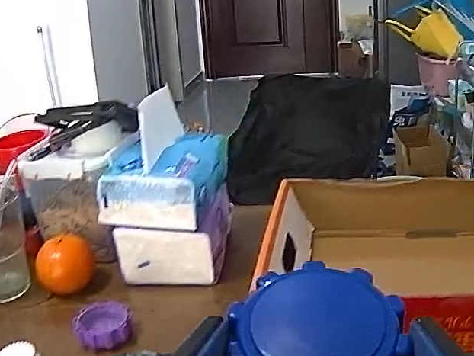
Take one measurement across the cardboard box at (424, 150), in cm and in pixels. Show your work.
Physical size ≈ 24.1 cm
Opposite edges: (395, 150), (449, 150)
Size in the image = 449 − 395 = 54 px
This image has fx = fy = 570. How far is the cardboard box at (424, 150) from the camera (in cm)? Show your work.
Distance from the camera = focal length × physical size ÷ size in the image = 570 × 24.1 ÷ 54 = 254.4 cm
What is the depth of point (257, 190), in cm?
171.2
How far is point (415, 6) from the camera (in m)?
2.82
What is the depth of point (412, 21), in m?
2.90
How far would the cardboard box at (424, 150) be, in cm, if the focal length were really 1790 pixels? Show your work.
Distance from the camera = focal length × physical size ÷ size in the image = 1790 × 24.1 ÷ 54 = 798.9 cm
